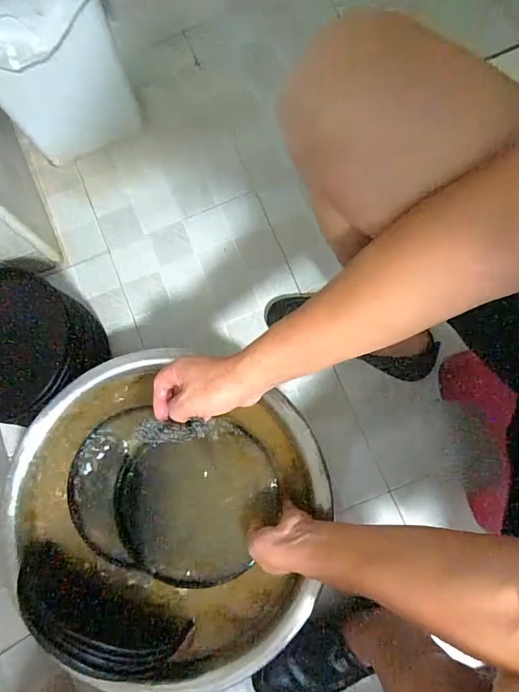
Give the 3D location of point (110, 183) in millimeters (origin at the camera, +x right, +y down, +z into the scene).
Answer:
(-286, -304, 874)

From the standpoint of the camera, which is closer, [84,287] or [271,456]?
[271,456]

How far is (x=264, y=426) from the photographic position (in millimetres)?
625

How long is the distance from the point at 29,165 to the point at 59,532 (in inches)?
30.26

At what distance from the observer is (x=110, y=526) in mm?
603

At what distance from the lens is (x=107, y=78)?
79.8 cm

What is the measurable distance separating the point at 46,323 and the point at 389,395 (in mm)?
602

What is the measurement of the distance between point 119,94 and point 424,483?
0.866 metres

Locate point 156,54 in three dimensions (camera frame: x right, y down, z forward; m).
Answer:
(-0.194, -0.535, 0.876)

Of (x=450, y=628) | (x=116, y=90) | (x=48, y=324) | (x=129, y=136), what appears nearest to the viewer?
(x=450, y=628)

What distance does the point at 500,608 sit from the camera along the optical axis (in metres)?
0.313

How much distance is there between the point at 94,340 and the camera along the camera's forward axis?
78.8 cm

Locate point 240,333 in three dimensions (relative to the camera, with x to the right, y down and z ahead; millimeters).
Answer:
(-35, -17, 807)

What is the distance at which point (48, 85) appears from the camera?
29.51 inches

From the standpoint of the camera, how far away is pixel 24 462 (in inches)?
24.25

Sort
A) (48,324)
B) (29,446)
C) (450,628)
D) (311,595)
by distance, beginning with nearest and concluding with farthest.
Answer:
(450,628)
(311,595)
(29,446)
(48,324)

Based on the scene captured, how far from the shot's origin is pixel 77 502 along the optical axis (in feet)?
2.014

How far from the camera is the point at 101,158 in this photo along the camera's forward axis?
2.888ft

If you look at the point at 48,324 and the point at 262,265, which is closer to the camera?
the point at 48,324

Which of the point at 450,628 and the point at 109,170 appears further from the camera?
the point at 109,170

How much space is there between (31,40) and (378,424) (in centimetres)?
78.9

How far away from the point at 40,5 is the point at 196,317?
47.6 cm

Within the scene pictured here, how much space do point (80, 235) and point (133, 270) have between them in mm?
140
